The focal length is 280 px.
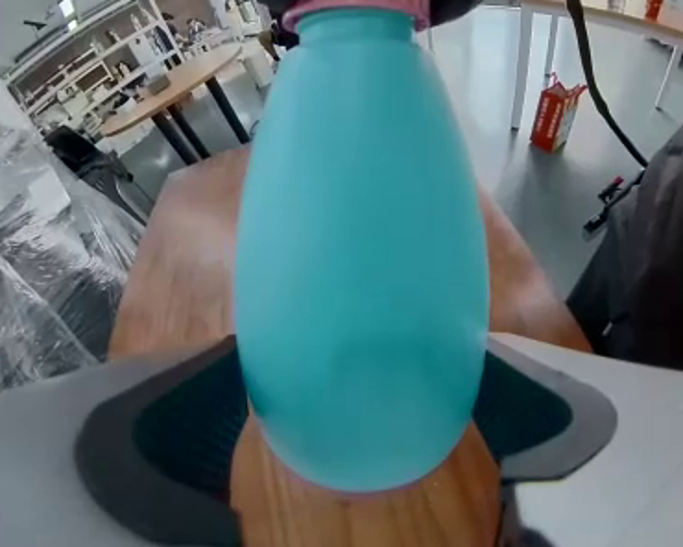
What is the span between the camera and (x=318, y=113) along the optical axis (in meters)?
0.045

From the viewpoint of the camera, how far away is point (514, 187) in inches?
44.14

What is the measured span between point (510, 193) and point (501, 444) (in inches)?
52.72

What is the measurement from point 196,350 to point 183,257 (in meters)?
0.416

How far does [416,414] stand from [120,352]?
457mm

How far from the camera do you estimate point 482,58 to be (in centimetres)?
175.6

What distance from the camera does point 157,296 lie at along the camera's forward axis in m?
0.397

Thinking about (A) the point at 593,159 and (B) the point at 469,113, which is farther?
(B) the point at 469,113

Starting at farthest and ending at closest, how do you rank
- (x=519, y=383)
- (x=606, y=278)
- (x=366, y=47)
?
(x=606, y=278) → (x=519, y=383) → (x=366, y=47)

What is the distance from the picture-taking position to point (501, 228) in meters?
0.304

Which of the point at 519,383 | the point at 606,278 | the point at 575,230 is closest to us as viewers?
the point at 519,383

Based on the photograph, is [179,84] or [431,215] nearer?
[431,215]

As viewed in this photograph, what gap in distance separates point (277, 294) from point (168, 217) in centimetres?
55.7

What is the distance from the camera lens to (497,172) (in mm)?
1187

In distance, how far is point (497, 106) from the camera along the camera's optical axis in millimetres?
1409

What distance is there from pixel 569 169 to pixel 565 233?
16.40 inches

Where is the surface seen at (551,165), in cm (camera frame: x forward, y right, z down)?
(110.5, 105.5, -48.9)

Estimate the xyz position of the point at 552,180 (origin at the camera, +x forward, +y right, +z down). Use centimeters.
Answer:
(106.5, 100.9, -39.4)

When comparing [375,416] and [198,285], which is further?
[198,285]

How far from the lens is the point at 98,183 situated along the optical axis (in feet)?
3.260

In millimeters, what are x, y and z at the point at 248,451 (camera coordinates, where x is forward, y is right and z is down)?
(263, -91, 180)

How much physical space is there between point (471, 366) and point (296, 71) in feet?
0.261

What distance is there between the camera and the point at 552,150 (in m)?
1.119
